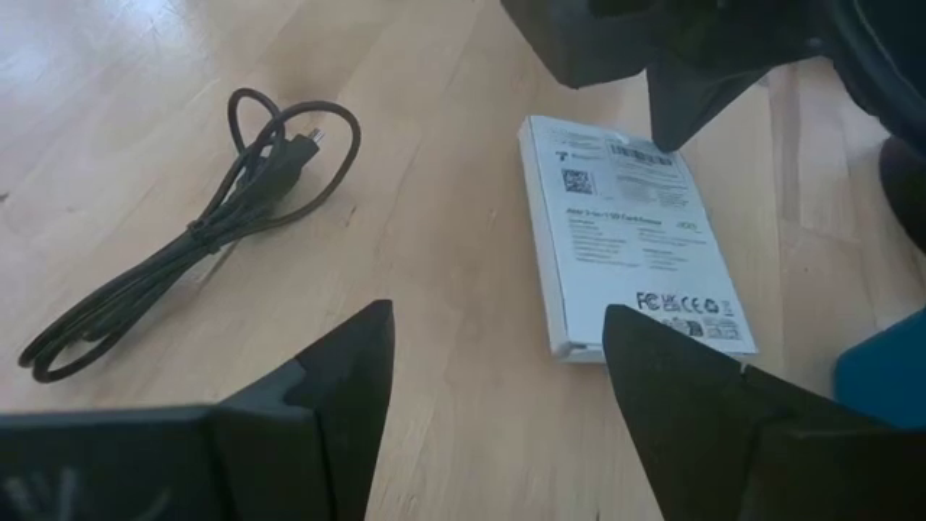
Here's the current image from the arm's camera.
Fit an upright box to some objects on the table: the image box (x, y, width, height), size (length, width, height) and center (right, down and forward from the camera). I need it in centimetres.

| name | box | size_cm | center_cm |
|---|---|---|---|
| black coiled cable | [19, 88, 343, 294] | [12.7, 4.9, 2.9] | [-8.9, -0.6, 17.3] |

